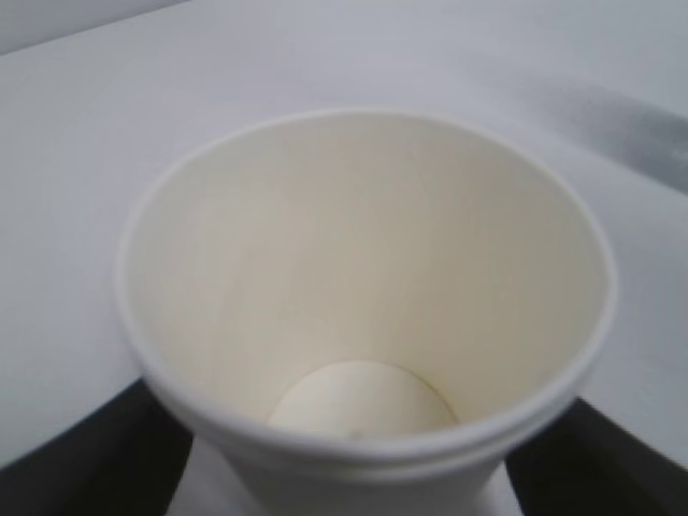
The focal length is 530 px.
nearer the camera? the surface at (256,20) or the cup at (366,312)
the cup at (366,312)
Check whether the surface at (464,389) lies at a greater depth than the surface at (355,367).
no
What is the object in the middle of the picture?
A white cup
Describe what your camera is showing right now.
I'm looking down into an empty white cup in front of a plain, pale grey surface, with dark gripper fingers on either side of it.
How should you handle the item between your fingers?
Hold it gently and keep it upright, as squeezing too hard could crush its sides.
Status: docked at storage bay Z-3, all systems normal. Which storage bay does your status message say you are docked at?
The status message says I am docked at storage bay Z-3.
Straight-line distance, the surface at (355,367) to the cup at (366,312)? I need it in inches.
around 0.9 in
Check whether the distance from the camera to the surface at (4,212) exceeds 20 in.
no
